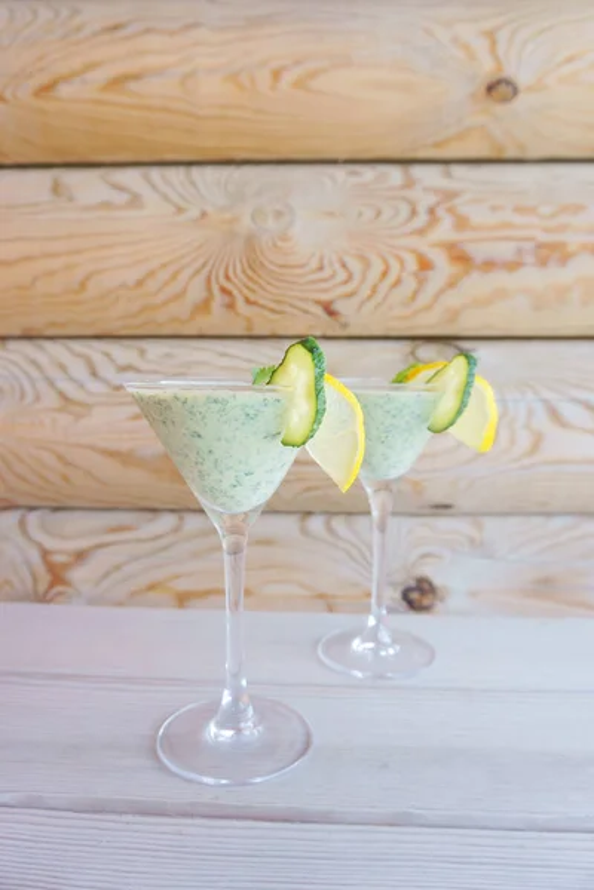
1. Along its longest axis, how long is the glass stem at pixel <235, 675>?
It's about 10.6cm long.
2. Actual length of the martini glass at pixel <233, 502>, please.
Maybe 18.8cm.
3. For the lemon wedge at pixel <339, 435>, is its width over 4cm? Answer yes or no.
no
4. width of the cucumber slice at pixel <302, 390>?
I'd estimate 2.4cm.
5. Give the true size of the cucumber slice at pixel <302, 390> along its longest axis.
That's around 4.9cm.
